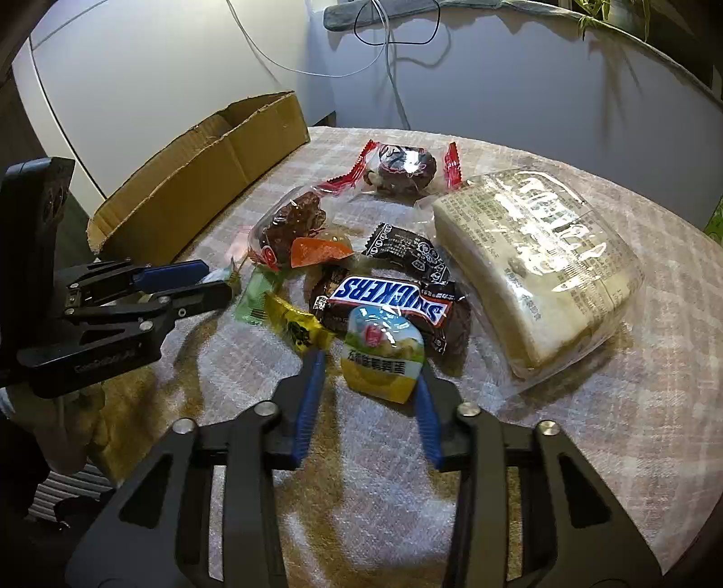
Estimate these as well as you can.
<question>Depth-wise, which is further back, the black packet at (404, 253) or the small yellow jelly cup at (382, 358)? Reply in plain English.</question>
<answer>The farther one is the black packet.</answer>
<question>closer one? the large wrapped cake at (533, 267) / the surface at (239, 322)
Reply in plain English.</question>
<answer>That would be the large wrapped cake at (533, 267).</answer>
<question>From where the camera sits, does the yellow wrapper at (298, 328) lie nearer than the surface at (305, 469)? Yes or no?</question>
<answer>No</answer>
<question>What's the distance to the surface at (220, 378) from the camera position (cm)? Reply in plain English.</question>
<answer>Estimated at 13.6 centimeters.</answer>
